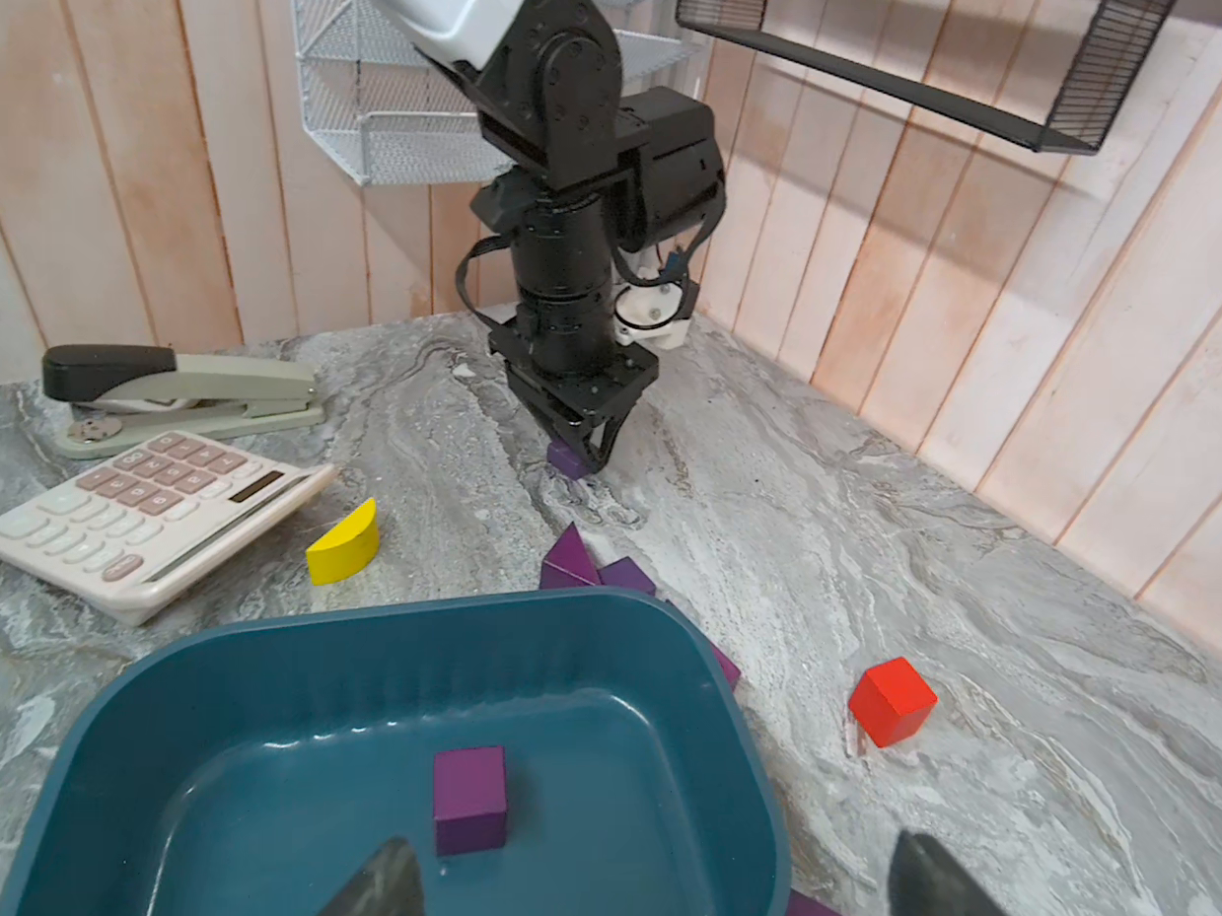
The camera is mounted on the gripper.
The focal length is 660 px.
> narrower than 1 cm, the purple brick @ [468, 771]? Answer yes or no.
no
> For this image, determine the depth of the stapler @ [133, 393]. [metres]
0.427 m, roughly.
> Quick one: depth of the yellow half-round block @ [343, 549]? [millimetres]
Estimated at 381 mm.
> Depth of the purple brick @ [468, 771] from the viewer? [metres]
Estimated at 0.284 m.
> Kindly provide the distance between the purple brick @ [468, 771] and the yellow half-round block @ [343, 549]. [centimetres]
Around 16.2 cm, point to point.
